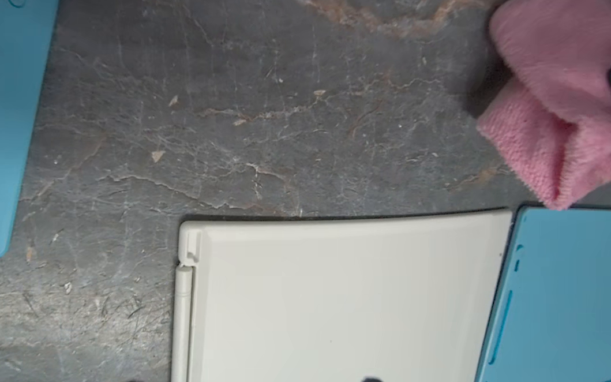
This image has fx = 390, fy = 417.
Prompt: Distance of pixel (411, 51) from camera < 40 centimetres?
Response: yes

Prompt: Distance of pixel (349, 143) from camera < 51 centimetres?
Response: yes

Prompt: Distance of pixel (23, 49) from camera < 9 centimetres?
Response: no

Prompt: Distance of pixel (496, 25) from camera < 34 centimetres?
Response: yes

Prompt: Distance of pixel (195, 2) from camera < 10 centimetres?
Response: no

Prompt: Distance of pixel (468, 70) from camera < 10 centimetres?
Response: no

